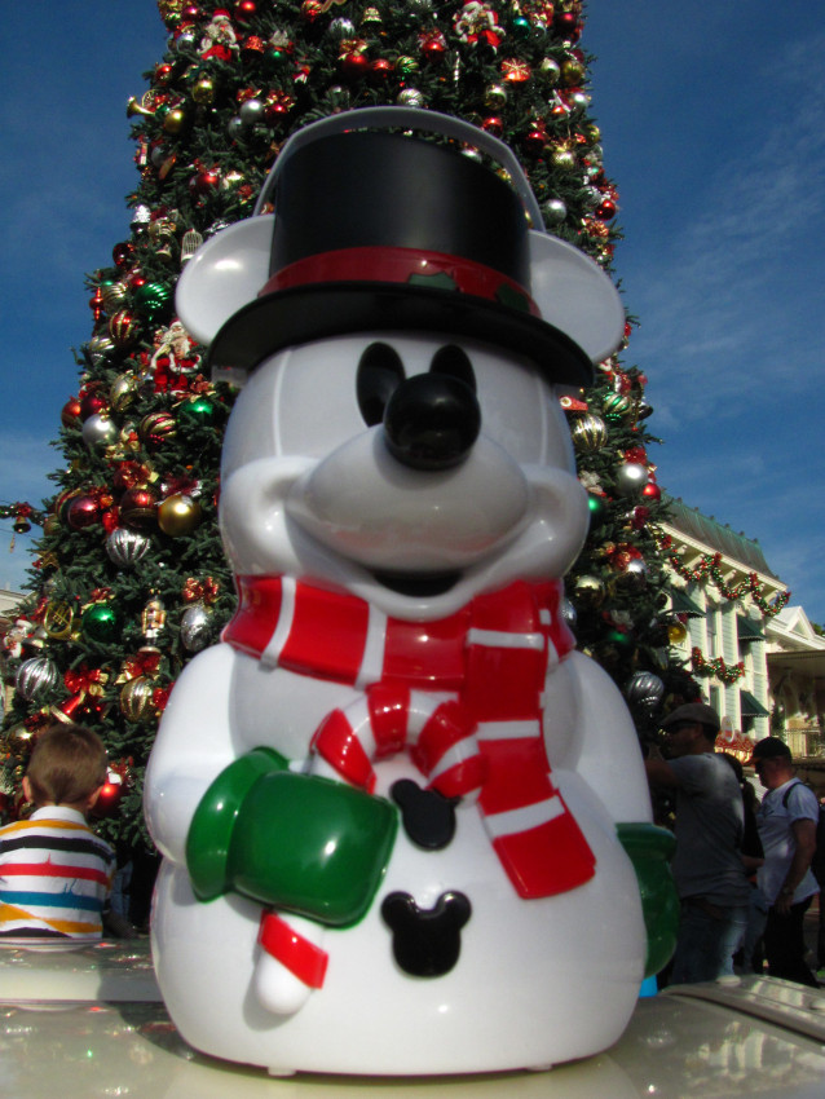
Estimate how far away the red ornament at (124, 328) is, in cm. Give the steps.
Edges: (123, 309), (123, 347)
Physical size ≈ 22.5 cm
Size in the image = 347 - 309 = 38 px
Focal length ≈ 890 px
Depth = focal length * physical size / size in the image = 890 * 22.5 / 38 = 527.0 cm
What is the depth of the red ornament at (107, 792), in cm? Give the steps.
Edges: (118, 772), (98, 819)
Physical size ≈ 24.0 cm
Size in the image = sqrt((118 - 98)^2 + (819 - 772)^2) = 51 px
Depth = focal length * physical size / size in the image = 890 * 24.0 / 51 = 418.8 cm
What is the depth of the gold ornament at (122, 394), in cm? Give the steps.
Edges: (124, 373), (123, 411)
Physical size ≈ 20.8 cm
Size in the image = sqrt((124 - 123)^2 + (411 - 373)^2) = 38 px
Depth = focal length * physical size / size in the image = 890 * 20.8 / 38 = 487.2 cm
